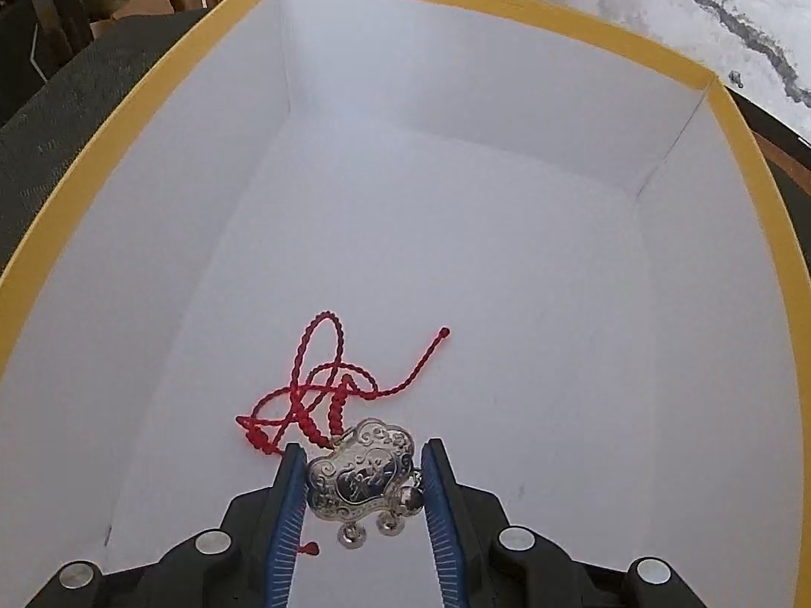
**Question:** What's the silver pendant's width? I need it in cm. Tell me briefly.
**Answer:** Something like 3.0 centimetres.

